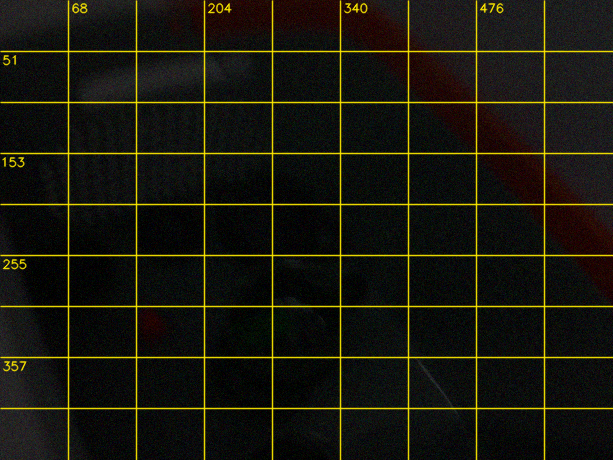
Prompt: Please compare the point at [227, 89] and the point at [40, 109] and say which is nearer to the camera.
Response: That would be the point at [40, 109].

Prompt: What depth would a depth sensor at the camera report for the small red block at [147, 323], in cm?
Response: Estimated at 39.8 cm.

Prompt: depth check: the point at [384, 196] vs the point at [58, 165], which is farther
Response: The point at [384, 196] is deeper.

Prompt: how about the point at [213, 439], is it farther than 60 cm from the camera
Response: No.

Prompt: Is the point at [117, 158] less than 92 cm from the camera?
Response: Yes.

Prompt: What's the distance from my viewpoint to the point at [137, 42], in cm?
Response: It's roughly 32.0 cm from the lens.

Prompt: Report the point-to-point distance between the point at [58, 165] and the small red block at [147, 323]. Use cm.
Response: That's roughly 11.9 cm.

